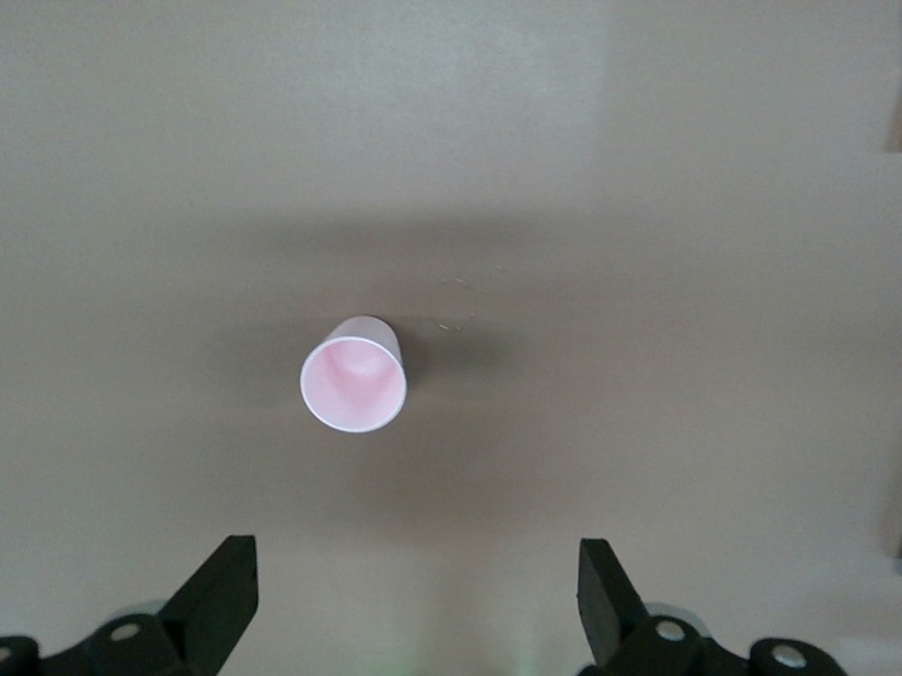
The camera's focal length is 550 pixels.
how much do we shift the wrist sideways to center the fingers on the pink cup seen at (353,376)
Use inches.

3.1 in left

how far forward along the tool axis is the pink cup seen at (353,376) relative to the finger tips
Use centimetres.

30.5 cm

